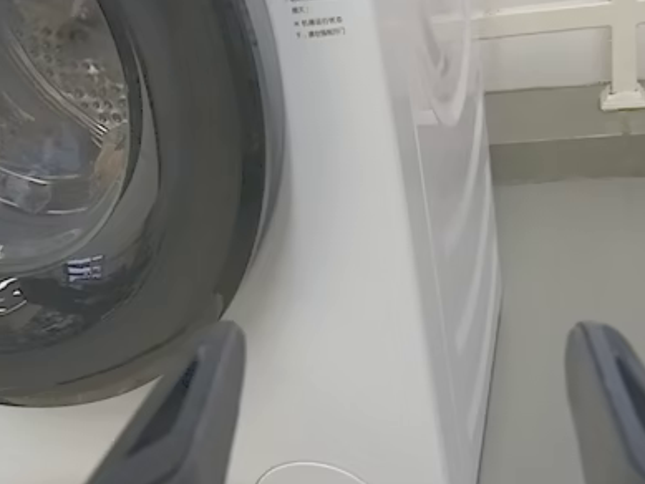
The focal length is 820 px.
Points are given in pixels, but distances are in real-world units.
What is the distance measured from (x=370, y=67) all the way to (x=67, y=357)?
27.5 cm

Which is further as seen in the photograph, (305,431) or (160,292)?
(305,431)

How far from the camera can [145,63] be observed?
43.2cm

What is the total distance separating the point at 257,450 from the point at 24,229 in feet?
0.75

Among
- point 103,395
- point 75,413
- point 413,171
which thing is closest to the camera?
point 413,171

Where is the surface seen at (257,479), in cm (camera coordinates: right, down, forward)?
(-4.7, 17.6, 61.0)

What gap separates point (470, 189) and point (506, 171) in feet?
1.64

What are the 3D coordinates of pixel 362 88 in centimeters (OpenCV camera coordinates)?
(2.2, -8.3, 43.2)

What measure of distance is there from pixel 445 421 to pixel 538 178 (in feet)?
2.25

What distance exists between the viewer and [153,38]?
419mm

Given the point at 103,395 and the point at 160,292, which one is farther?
the point at 103,395

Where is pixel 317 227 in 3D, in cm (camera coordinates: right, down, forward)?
(-0.2, -0.9, 48.5)

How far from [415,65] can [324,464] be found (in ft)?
0.95

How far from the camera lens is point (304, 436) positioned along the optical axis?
22.66 inches

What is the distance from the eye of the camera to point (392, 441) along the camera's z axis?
557 millimetres

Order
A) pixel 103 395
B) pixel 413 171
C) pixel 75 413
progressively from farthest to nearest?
pixel 75 413, pixel 103 395, pixel 413 171

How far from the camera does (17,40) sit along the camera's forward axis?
50.7 centimetres

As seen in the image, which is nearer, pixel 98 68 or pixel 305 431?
pixel 98 68

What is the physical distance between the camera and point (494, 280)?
85.0 centimetres

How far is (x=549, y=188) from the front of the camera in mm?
1158

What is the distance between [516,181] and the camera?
117.1 centimetres

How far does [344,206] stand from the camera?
1.545 feet

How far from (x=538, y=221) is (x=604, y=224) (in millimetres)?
87
